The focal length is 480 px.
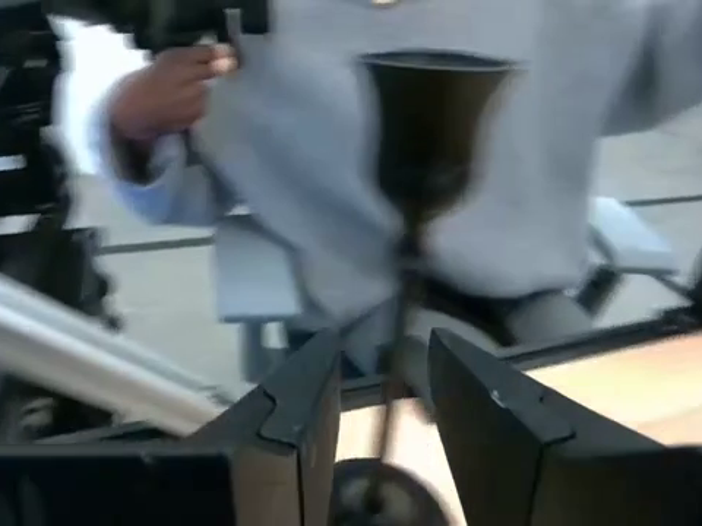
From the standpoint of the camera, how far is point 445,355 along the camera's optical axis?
0.092m

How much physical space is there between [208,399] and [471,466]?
0.155 meters

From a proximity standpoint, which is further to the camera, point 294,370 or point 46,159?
point 46,159

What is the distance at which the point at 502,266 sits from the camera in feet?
1.275

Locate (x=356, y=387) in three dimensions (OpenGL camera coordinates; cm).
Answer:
(0.3, -7.3, -27.8)

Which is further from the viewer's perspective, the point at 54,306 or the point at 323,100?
the point at 323,100

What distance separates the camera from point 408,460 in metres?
0.232

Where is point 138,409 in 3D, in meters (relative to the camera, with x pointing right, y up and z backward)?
(-0.086, -0.059, -0.187)

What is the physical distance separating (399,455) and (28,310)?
0.175 m

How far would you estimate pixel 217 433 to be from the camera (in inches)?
2.37

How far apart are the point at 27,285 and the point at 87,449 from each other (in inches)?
12.50

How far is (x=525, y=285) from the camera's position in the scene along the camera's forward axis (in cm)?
39.5

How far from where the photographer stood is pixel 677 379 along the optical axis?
296 millimetres

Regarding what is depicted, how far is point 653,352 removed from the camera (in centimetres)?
31.7

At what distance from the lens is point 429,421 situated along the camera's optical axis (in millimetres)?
255

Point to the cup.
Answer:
(435, 108)

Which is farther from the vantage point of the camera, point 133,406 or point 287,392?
point 133,406

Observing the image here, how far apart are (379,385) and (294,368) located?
0.679 ft

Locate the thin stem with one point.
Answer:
[405, 300]
